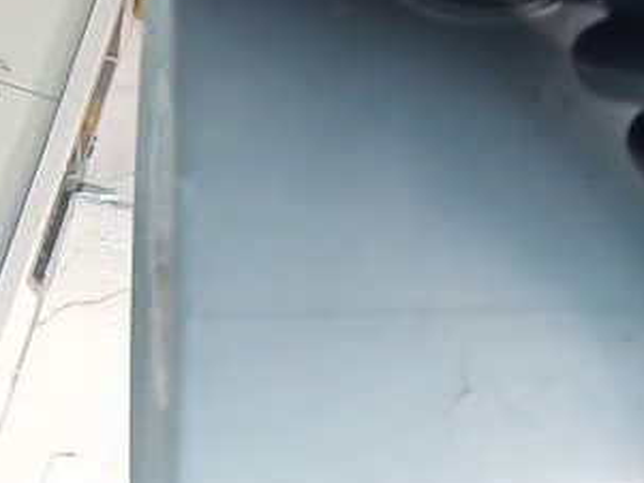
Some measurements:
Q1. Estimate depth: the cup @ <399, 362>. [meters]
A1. 0.07 m

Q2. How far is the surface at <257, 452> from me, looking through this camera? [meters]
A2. 0.06 m

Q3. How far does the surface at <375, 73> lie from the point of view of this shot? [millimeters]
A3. 71 mm

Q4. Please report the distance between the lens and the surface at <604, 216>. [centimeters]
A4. 7 cm

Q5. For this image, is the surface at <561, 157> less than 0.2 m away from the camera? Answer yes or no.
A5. yes

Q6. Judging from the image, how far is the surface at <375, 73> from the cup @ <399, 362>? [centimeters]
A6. 3 cm

